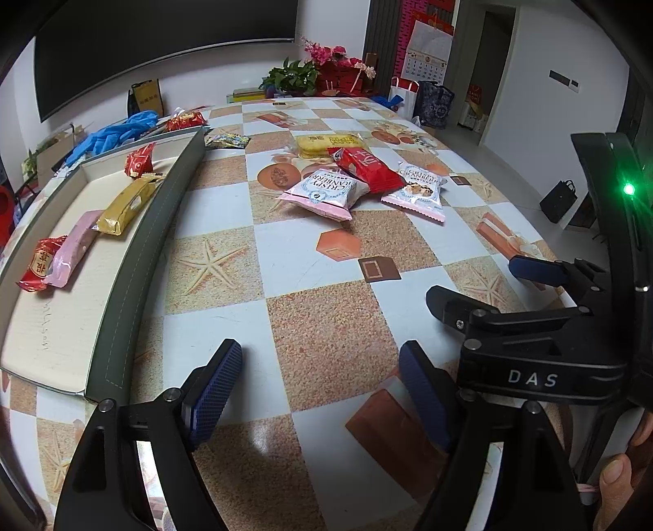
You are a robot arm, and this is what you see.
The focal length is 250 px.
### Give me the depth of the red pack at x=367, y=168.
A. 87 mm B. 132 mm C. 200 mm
C. 200 mm

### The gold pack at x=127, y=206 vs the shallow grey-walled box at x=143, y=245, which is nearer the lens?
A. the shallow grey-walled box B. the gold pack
A. the shallow grey-walled box

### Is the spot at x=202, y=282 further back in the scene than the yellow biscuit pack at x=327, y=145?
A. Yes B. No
B. No

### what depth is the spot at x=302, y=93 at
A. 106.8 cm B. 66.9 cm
A. 106.8 cm

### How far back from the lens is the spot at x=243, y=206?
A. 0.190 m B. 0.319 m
A. 0.190 m

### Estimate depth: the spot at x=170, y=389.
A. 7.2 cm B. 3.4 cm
A. 7.2 cm

